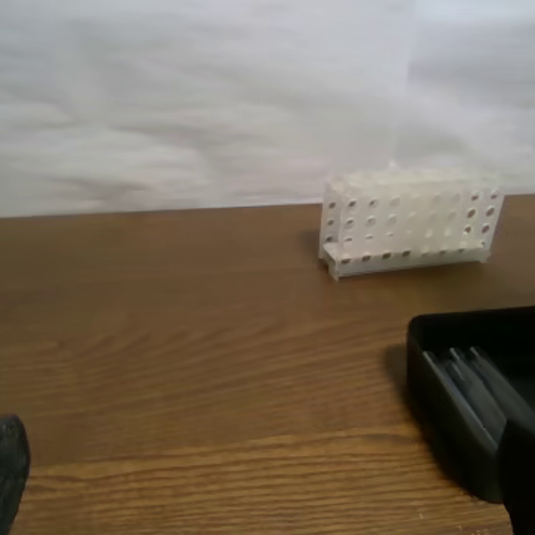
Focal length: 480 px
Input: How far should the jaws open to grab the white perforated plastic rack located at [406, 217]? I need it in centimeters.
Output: roughly 9.9 cm
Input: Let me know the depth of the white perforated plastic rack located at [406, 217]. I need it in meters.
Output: roughly 0.471 m
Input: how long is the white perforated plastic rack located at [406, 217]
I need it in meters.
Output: roughly 0.181 m
